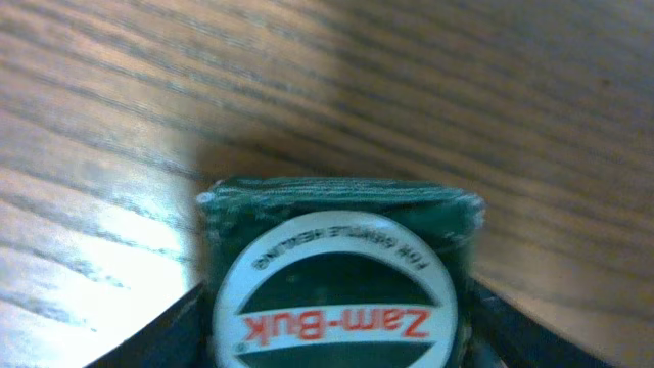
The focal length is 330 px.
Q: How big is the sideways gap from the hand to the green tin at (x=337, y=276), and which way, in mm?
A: right: 3
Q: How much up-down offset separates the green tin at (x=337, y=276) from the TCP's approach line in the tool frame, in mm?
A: up: 24
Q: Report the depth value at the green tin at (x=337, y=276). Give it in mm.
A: 70
